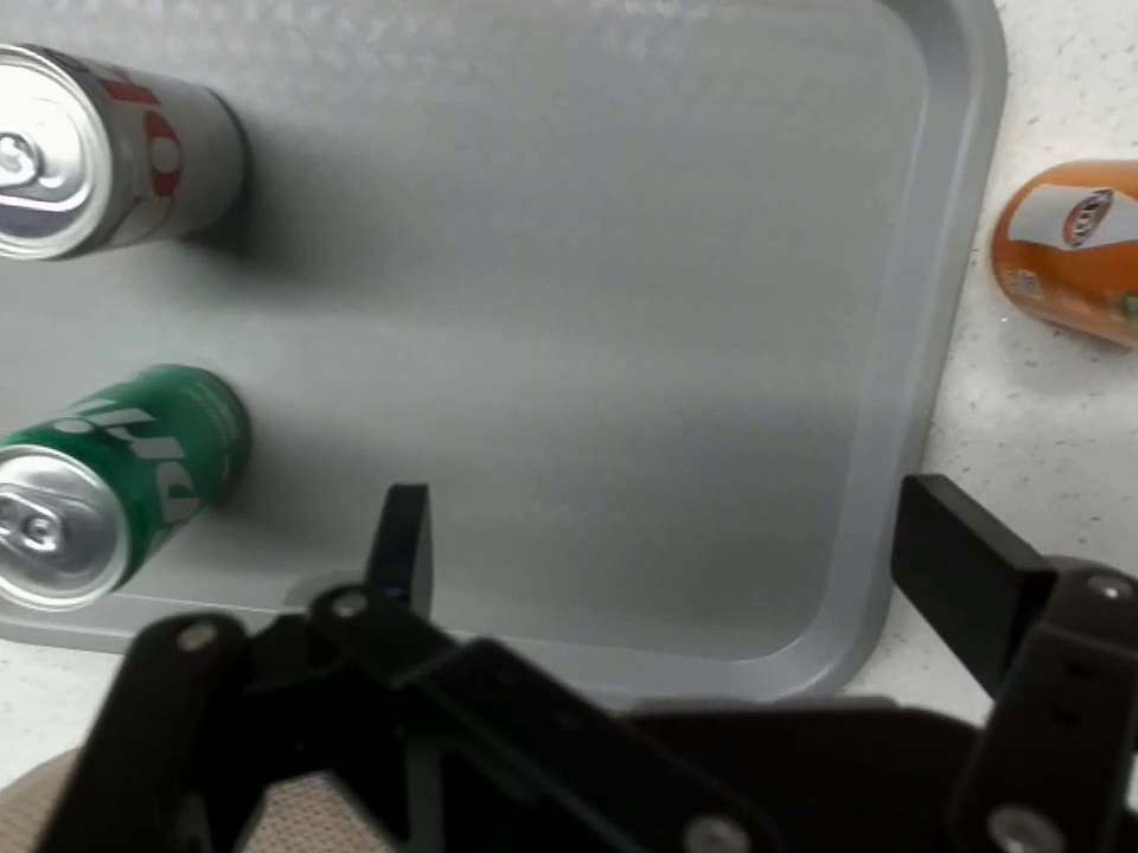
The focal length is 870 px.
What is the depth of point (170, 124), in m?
0.263
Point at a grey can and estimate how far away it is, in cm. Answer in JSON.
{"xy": [174, 155], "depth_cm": 26.0}
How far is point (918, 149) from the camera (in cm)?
30.9
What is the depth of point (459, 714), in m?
0.086
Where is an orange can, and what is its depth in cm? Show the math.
Pixel: (1099, 250)
Opposite edges: (1120, 161), (1120, 342)
Apparent size = 342 - 161 = 181 px
Real size ~ 5.7 cm
Depth = focal length * real size / apparent size = 870 * 5.7 / 181 = 27.4 cm
